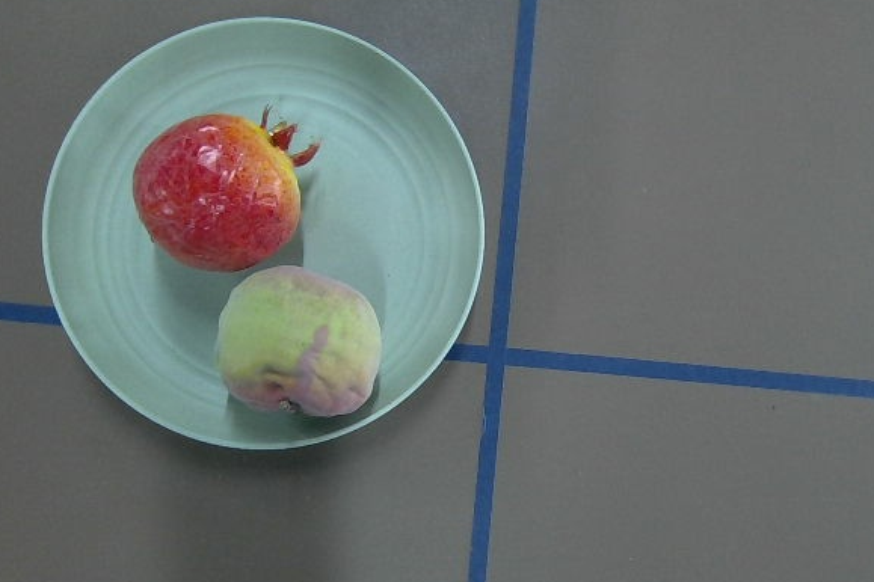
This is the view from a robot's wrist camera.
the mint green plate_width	22.9 cm
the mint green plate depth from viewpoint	38.9 cm
